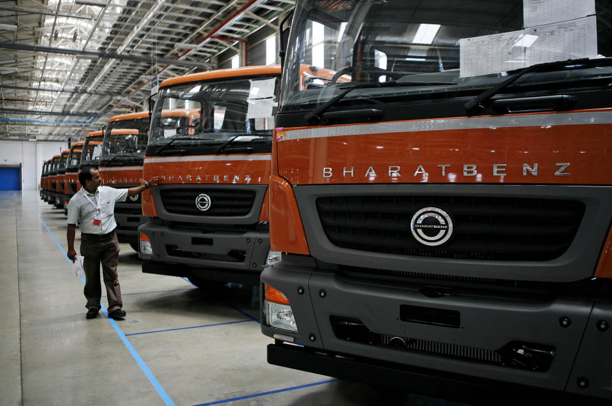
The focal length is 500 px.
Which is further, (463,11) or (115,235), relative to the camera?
(115,235)

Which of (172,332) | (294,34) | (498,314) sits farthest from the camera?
(172,332)

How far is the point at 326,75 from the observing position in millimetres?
2867

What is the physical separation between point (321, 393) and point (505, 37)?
246 centimetres

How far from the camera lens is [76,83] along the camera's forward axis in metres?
23.2

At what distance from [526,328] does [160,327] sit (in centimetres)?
375

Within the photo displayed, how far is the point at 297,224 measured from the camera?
107 inches

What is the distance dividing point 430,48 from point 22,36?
18.5 m

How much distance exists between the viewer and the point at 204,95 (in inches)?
216

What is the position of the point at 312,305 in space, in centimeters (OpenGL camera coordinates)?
(3, -52, -259)

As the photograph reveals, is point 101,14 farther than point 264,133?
Yes

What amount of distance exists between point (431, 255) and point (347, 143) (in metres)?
0.68

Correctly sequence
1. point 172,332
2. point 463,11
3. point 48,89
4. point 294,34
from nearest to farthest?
point 463,11, point 294,34, point 172,332, point 48,89

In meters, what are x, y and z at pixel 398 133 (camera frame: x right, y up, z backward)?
(0.44, 0.33, -2.40)

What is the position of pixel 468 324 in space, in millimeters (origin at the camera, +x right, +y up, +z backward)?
(703, -526, -2186)

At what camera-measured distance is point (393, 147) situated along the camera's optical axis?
2410 mm

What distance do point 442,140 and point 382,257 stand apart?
63 centimetres

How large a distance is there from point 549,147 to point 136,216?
704 centimetres

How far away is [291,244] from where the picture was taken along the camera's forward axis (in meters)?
2.75

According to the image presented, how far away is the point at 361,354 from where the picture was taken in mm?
2477

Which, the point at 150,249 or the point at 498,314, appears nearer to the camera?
the point at 498,314

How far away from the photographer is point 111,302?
5.18 m

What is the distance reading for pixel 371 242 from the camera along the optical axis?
2.53 meters
